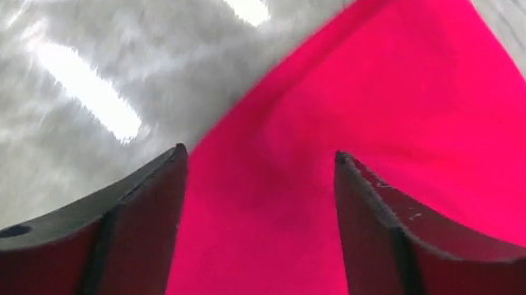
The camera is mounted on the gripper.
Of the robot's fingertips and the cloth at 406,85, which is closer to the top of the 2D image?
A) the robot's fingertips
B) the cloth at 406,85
B
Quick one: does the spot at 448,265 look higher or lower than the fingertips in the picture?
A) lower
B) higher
A
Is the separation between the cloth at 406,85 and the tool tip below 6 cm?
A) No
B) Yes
A
